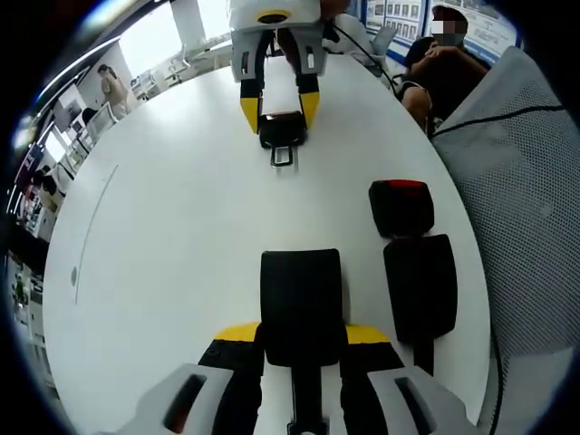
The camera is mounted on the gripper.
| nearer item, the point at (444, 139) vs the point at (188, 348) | the point at (188, 348) |
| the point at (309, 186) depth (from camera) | 17.4 centimeters |
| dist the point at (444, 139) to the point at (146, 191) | 40.6 centimeters |
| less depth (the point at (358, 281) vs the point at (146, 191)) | the point at (358, 281) |
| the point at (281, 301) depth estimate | 10.1 centimeters |
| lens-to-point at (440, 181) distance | 17.2 centimeters |
